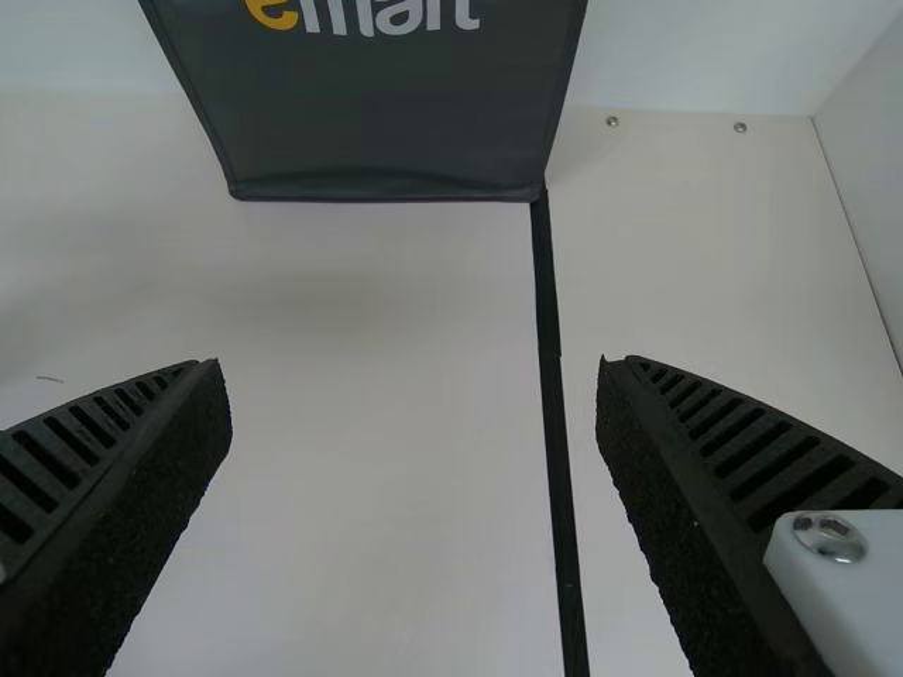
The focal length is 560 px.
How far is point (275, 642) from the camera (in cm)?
37.2
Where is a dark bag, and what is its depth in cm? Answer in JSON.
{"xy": [328, 99], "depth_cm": 41.6}
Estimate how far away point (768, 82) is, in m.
0.568
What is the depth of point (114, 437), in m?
0.085
